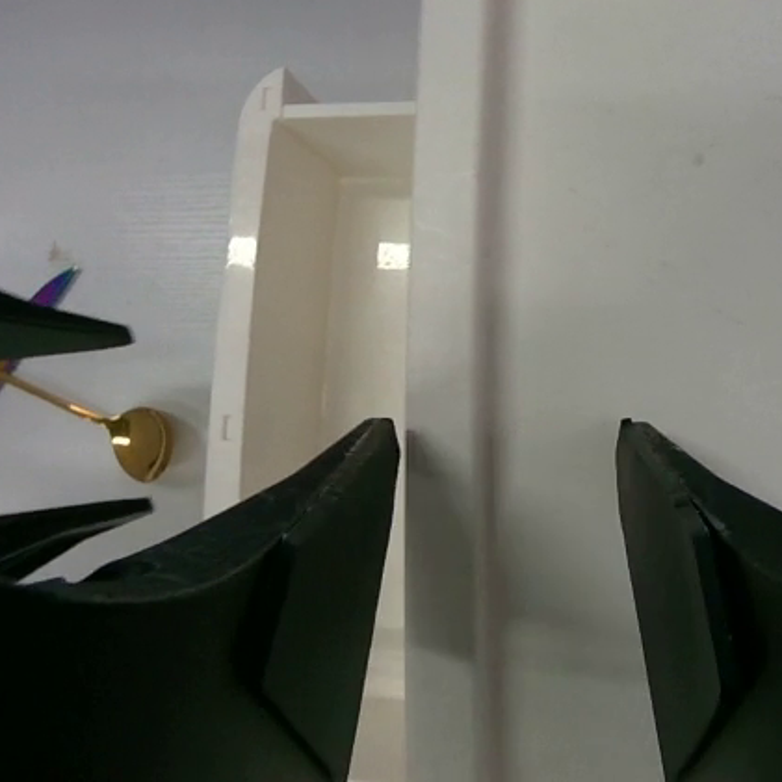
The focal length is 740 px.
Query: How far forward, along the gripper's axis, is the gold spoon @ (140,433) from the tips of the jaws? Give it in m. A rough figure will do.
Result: About 0.14 m.
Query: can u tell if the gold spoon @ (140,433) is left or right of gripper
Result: Left.
